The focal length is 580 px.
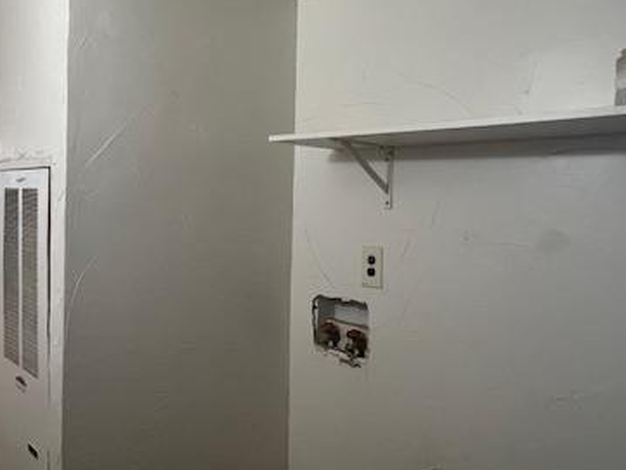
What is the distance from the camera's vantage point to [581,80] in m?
1.53

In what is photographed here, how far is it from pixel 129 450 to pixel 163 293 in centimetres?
48

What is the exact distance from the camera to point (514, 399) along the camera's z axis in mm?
1672

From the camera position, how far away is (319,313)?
7.09 ft

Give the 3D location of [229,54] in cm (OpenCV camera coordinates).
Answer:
(-29, -62, 194)

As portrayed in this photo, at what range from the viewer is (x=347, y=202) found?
2044 mm

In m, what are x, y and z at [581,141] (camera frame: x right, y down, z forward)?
(0.69, -0.24, 1.53)

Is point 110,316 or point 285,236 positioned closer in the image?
point 110,316

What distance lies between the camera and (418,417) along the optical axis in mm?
1875

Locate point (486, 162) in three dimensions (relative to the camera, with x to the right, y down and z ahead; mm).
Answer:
(497, -213, 1708)

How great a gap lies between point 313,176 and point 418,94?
501 mm

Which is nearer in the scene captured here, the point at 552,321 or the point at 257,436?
the point at 552,321

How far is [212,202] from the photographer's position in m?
1.93

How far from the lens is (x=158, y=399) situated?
5.92ft

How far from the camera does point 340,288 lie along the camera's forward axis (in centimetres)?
208

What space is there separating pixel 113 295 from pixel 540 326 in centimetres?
121

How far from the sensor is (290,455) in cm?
226

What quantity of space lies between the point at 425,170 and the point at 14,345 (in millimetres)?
1466

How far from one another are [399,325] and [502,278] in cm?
38

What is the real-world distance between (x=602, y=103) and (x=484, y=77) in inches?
13.2

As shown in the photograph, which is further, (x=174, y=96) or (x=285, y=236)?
(x=285, y=236)
